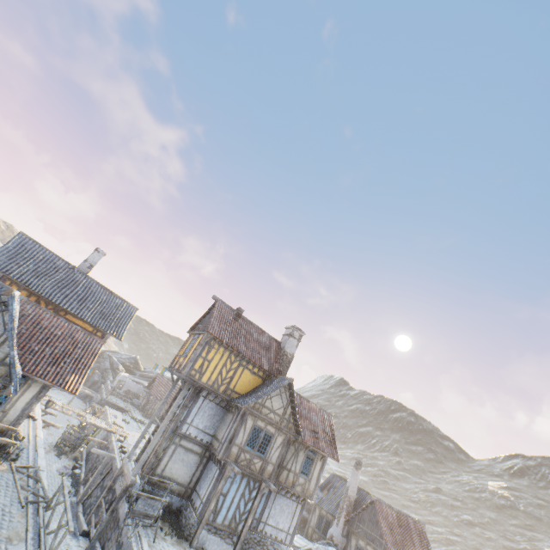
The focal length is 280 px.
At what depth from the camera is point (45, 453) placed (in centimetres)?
2355

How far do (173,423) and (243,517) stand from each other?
6885mm

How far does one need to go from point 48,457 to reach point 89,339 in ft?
45.9

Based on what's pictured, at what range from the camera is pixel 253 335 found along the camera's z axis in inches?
870

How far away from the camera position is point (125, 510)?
13148 mm

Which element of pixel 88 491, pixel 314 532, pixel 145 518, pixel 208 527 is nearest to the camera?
pixel 145 518

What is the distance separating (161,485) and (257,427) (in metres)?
6.39

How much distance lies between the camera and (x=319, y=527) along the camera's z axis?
26.3 metres

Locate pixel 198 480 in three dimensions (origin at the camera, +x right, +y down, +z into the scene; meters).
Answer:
(-4.84, 13.09, 17.48)

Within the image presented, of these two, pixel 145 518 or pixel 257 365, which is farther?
pixel 257 365

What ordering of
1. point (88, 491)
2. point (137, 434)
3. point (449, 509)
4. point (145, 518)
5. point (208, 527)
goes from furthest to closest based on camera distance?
point (449, 509), point (137, 434), point (88, 491), point (208, 527), point (145, 518)

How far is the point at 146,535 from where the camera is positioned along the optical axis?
13.3 m

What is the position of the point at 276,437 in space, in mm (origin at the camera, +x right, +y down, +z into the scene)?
(85, 10715, 18094)

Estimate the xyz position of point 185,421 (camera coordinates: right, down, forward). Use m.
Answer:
(-5.77, 9.41, 17.66)

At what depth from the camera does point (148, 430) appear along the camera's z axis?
18.7m

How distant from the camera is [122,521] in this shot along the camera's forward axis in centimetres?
1273

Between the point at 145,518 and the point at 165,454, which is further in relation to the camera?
the point at 165,454

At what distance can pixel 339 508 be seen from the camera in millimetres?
24891

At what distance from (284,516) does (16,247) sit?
2651cm

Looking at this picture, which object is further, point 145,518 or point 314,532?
point 314,532

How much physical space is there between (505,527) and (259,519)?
79.9 metres

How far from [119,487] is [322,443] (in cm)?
1368

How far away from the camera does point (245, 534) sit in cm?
1566
